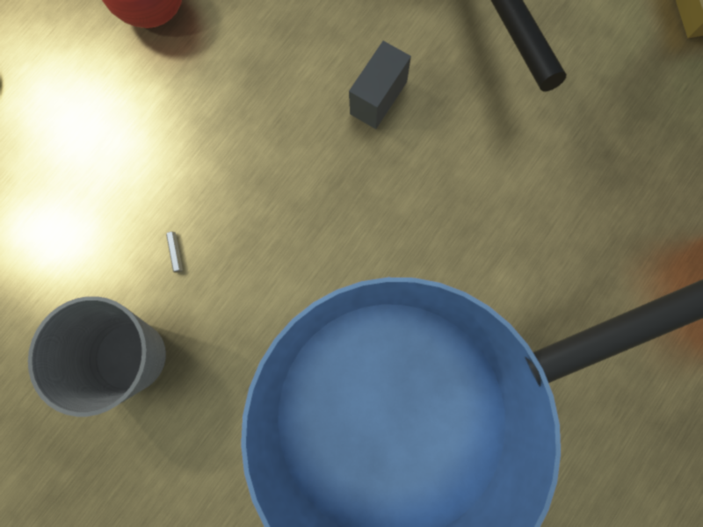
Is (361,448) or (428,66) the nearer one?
(361,448)

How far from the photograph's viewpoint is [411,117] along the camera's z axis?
503mm

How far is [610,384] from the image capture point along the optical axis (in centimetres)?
45.6

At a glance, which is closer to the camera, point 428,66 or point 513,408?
point 513,408

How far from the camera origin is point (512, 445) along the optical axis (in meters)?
0.421

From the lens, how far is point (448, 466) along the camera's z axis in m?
0.443

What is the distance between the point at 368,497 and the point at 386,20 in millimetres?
430

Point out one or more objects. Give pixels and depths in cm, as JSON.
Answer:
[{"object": "pot", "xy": [419, 407], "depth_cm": 45.2}, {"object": "block", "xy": [379, 84], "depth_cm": 46.2}, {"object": "cup", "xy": [93, 356], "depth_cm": 46.1}]

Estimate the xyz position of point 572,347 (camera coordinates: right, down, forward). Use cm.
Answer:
(14.0, 5.3, 34.7)

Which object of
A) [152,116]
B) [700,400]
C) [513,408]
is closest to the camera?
[513,408]

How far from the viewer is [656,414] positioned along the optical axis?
451 millimetres

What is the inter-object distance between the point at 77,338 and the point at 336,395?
0.214 m

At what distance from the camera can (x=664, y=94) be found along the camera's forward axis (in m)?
0.502

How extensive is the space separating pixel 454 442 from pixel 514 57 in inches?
13.88

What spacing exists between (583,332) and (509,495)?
0.133m

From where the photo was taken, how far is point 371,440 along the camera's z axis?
1.470ft

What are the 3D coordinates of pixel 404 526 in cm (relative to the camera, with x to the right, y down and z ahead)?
(4.2, 21.0, 43.6)

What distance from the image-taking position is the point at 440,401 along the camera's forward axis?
1.484ft
